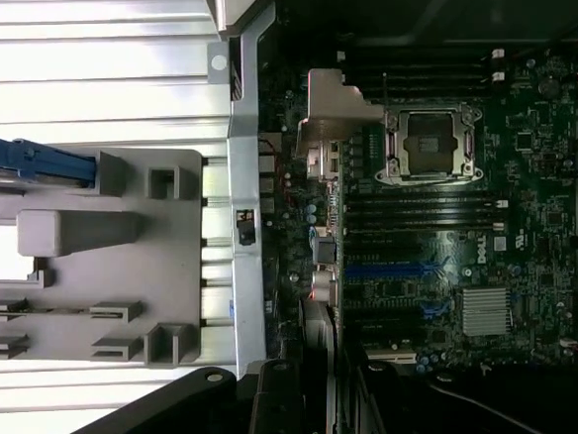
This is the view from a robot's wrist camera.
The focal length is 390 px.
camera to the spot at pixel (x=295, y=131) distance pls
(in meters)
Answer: 0.362 m
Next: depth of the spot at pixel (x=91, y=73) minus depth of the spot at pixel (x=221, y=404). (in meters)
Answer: 0.288 m
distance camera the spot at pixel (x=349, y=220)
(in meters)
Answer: 0.360 m
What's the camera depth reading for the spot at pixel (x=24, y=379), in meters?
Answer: 0.390 m
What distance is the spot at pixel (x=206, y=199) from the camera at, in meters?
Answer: 0.384 m
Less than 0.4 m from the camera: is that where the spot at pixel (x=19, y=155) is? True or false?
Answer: true
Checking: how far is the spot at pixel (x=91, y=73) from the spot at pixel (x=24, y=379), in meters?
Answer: 0.312 m
